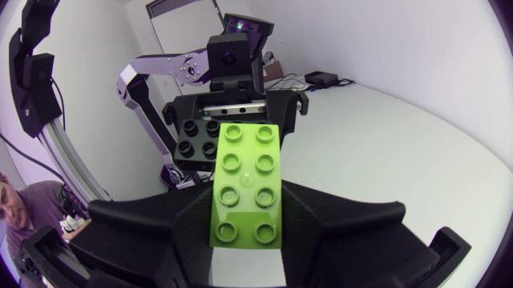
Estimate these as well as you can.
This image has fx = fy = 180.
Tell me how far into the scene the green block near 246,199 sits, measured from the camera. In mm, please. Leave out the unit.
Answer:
86
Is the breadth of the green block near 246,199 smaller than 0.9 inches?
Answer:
no
